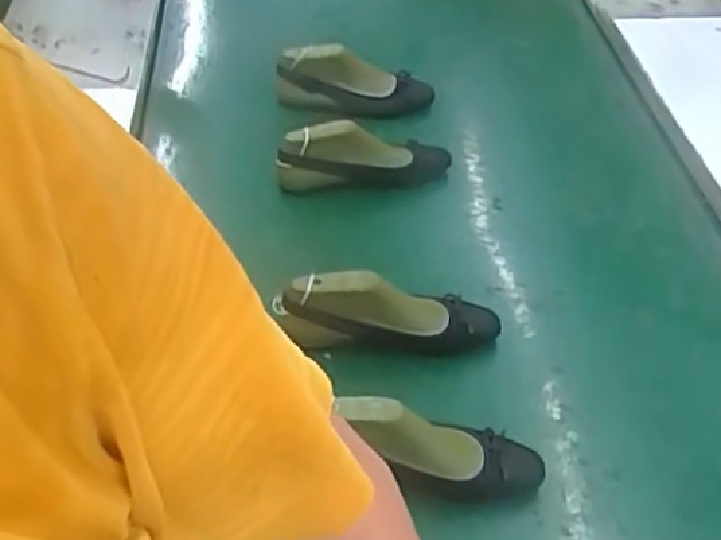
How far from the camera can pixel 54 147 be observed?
226 mm

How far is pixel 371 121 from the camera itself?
1352mm

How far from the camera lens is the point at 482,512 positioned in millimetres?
839

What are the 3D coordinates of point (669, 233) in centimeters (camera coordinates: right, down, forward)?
(44.1, -5.2, 118.1)

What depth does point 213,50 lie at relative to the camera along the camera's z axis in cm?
225.4

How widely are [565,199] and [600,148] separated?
0.373 feet

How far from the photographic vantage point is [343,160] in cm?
118.3

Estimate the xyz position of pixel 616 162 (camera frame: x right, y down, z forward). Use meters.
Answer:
(0.403, -0.169, 1.302)

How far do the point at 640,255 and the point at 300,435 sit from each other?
95.3 cm

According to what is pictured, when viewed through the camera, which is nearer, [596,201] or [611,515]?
[611,515]

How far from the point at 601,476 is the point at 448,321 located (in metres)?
0.242

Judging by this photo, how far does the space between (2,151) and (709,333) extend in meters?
1.010

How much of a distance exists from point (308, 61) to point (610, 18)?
0.665 metres

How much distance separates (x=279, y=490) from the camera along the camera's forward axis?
0.321 m

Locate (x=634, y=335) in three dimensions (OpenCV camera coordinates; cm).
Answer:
(34.6, 8.3, 104.4)

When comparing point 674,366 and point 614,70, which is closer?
point 674,366

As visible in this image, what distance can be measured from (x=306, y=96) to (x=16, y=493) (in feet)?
3.969

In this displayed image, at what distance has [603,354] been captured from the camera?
1024 millimetres

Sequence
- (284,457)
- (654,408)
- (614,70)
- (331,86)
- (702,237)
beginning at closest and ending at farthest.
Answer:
1. (284,457)
2. (654,408)
3. (702,237)
4. (331,86)
5. (614,70)

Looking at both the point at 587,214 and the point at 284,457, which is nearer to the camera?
the point at 284,457

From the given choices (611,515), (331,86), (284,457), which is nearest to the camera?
(284,457)

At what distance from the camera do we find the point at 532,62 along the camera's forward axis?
1.506m

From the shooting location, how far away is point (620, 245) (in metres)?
1.190
